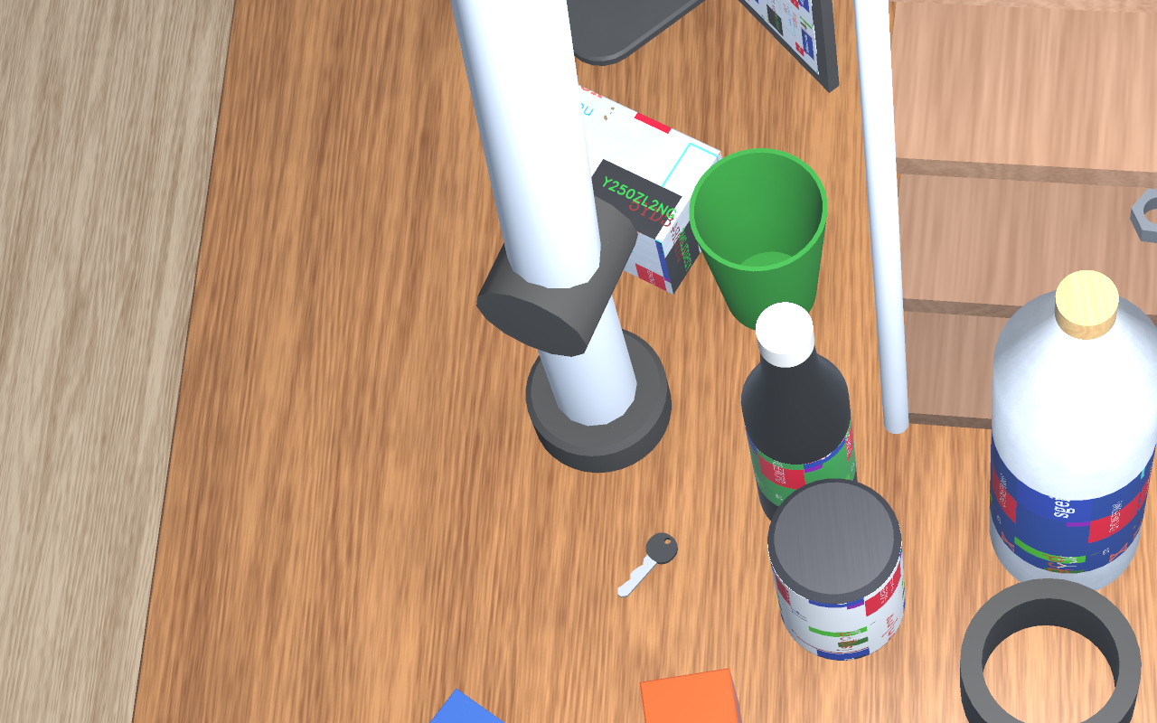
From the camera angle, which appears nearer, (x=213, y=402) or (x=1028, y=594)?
(x=1028, y=594)

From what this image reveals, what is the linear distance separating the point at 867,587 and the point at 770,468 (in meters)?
0.093

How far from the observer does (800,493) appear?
1432 mm

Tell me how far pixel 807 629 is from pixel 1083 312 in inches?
12.18

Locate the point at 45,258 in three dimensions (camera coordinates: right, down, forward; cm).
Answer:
(-54.8, -10.6, 264.1)

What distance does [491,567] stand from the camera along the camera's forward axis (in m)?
1.557

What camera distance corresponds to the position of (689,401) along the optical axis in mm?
1585

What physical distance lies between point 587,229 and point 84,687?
1.257 m

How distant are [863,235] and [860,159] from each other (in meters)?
0.055

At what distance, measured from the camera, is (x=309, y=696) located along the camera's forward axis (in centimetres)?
153.9

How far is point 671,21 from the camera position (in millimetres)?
1693

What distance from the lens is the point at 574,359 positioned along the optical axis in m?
1.461

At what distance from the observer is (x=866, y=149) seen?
49.00 inches

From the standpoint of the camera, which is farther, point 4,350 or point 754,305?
point 4,350

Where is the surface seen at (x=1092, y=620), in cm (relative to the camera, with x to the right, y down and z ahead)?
(29.1, 14.7, 145.5)

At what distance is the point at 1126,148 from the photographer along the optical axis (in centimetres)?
124.3

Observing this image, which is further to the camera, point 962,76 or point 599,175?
point 599,175
